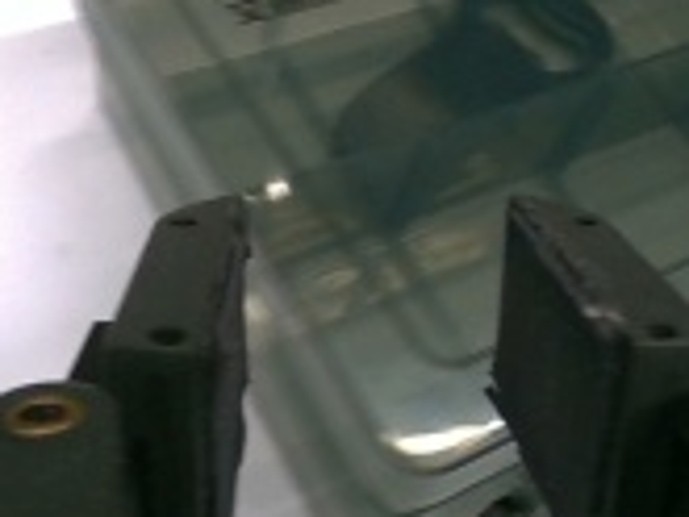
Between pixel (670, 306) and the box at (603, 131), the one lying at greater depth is the box at (603, 131).
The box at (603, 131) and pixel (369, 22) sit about 6.9 centimetres from each other.
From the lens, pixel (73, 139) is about 21.2 centimetres away.
